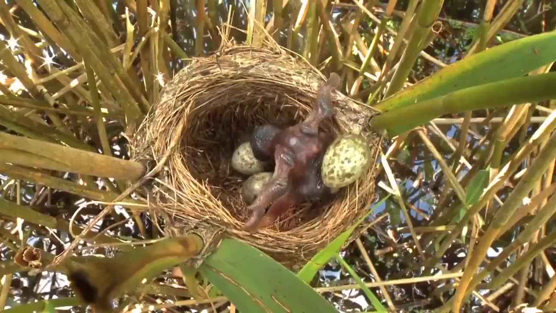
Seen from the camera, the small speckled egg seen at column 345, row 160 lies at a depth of 204 mm.
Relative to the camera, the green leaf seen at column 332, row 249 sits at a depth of 173 mm.
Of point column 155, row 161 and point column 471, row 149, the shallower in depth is point column 155, row 161.
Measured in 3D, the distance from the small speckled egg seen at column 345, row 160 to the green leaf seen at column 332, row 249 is 40 mm.
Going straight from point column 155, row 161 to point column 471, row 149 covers 125 mm.
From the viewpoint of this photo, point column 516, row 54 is 155 mm away.
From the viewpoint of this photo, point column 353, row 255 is 254 mm away.
